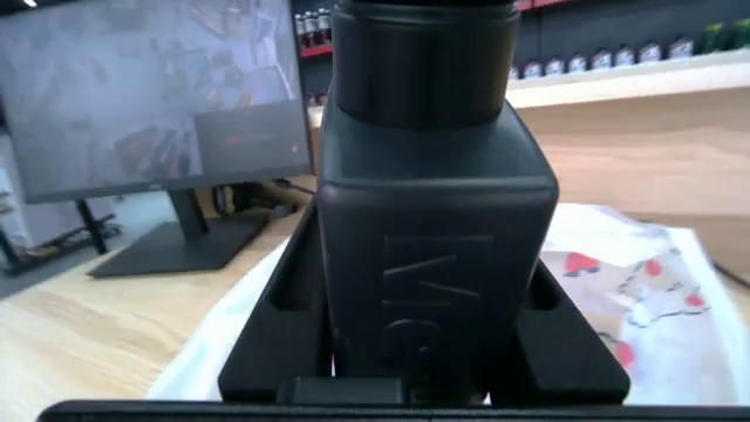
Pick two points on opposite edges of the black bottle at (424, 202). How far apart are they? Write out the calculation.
Physical size ≈ 3.5 cm
Endpoints: (318, 201), (554, 205)
Size in pixels = sqrt((554 - 318)^2 + (205 - 201)^2) = 236 px
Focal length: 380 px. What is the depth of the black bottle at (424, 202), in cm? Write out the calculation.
Distance from the camera = focal length * physical size / size in pixels = 380 * 3.5 / 236 = 5.6 cm
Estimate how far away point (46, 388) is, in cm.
37.1
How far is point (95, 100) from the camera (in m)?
0.538
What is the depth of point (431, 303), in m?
0.066
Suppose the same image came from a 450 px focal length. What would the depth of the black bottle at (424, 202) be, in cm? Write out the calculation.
Distance from the camera = focal length * physical size / size in pixels = 450 * 3.5 / 236 = 6.7 cm
